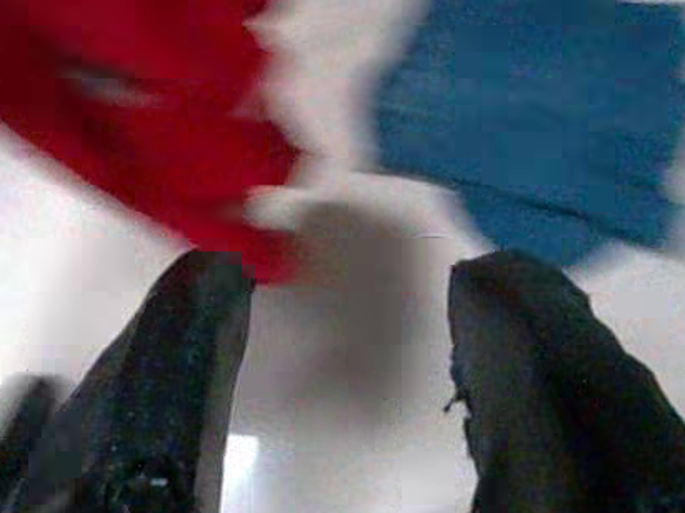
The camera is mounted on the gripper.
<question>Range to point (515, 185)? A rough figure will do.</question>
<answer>About 74 centimetres</answer>
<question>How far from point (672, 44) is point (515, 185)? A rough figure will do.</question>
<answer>About 27 centimetres</answer>
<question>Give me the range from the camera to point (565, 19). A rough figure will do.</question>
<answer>About 80 centimetres</answer>
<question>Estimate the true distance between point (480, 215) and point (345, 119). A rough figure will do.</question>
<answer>About 19 centimetres</answer>
